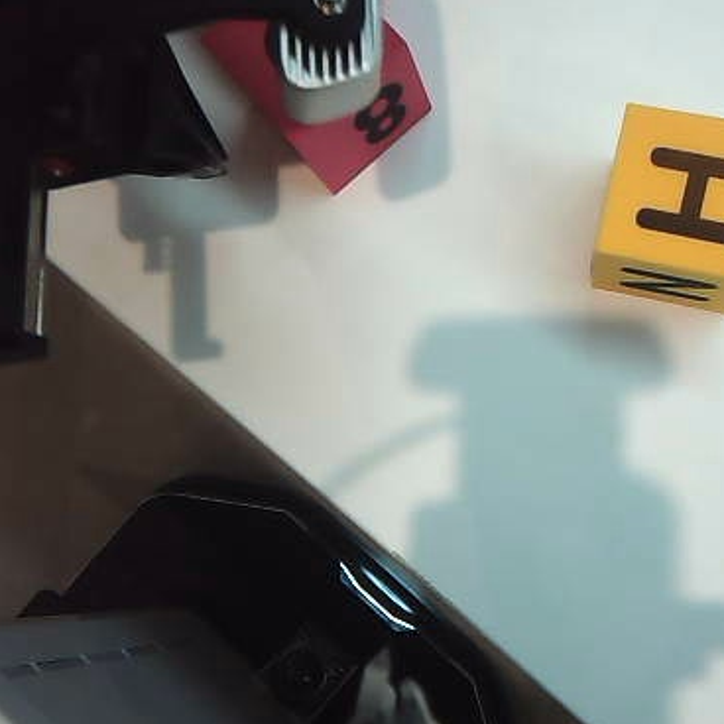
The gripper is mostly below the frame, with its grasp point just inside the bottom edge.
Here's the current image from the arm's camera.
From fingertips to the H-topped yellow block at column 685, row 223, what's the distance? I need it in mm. About 205 millimeters from the H-topped yellow block at column 685, row 223.
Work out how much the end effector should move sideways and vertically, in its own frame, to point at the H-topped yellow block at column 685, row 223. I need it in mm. The alignment correction needed for the H-topped yellow block at column 685, row 223 in the end effector's frame is 67 millimeters to the right and 23 millimeters down.
